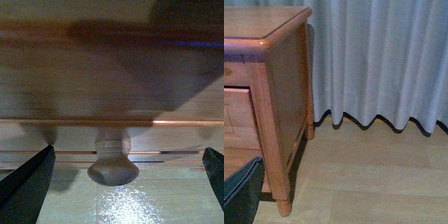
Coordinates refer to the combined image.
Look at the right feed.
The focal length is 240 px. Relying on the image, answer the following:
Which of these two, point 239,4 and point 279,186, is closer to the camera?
point 279,186

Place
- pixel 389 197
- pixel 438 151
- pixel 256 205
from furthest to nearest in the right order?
pixel 438 151 > pixel 389 197 > pixel 256 205

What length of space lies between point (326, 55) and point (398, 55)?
0.890ft

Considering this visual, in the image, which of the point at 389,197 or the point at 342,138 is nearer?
the point at 389,197

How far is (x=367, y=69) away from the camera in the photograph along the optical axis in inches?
35.37

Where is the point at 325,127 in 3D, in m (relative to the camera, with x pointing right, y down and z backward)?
(-0.046, 0.070, -1.057)

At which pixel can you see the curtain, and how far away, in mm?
(417, 43), 830 mm

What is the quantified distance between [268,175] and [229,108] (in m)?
0.19

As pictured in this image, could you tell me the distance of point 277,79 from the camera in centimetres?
50.3

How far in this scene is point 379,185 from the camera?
2.567ft

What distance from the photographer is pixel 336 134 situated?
3.328 feet

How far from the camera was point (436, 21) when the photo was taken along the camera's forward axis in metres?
0.80

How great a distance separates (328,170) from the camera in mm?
843

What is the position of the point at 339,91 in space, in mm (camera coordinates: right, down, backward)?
(13, -82, -955)

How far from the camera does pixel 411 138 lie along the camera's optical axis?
3.223 feet

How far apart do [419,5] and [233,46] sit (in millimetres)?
611

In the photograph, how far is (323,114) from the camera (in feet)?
3.47

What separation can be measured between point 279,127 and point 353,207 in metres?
0.36
